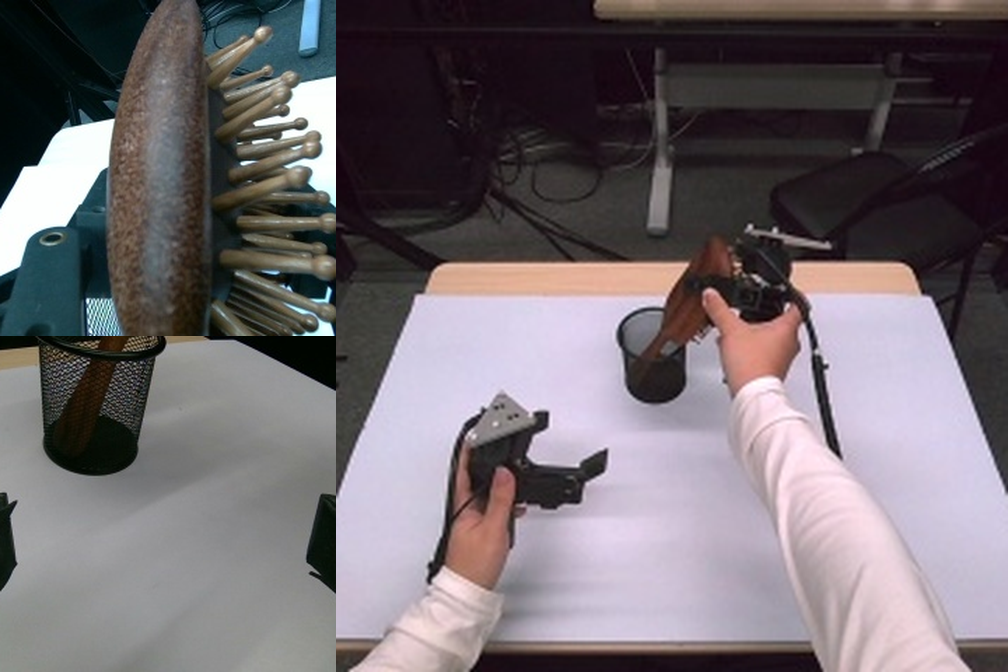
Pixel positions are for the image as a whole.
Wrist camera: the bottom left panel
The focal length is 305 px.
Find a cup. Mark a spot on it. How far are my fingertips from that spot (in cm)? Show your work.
Where the fingertips would meet: at (167, 524), depth ≈ 11.4 cm
Cup: at (121, 395), depth ≈ 20.5 cm
Ahead = object depth − fingertip depth = 20.5 − 11.4 = 9.1 cm
Right of the fingertips ≈ -2.3 cm
Down from the fingertips ≈ -8.1 cm
Straight-line distance = √(ahead² + right² + down²) = √(9.1² + (-2.3)² + (-8.1)²) = 12.4 cm
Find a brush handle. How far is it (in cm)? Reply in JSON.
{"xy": [86, 402], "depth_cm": 20.5}
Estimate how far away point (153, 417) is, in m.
0.323
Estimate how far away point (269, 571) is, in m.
0.212
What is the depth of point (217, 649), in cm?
16.8
